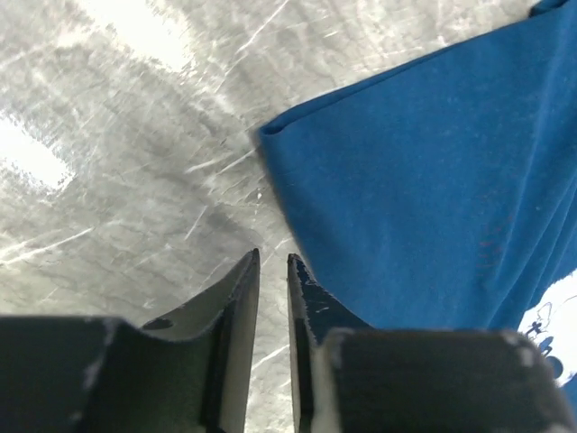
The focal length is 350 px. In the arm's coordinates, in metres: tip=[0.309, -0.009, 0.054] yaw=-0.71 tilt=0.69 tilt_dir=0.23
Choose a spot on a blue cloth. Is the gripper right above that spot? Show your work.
Blue cloth: at (425, 178)
Going straight down, the gripper lands at: (240, 226)
Gap right in the image ≈ 0.122 m
Gap up in the image ≈ 0.016 m
Image right, in the arm's axes = (cos(yaw), sin(yaw)) = (cos(-0.71), sin(-0.71)) = (0.758, -0.652)
Image up, in the arm's axes = (-sin(yaw), cos(yaw)) = (0.652, 0.758)
Move = gap right × image right + gap up × image up = 0.122 × (0.758, -0.652) + 0.016 × (0.652, 0.758) = (0.103, -0.067) m
Target = tip + move = (0.309, -0.009) + (0.103, -0.067) = (0.412, -0.076) m
Length of the move = √(0.103² + (-0.067)²) = 0.123 m
Lined up (within 0.02 m)? 0.123 ≥ 0.02, so no
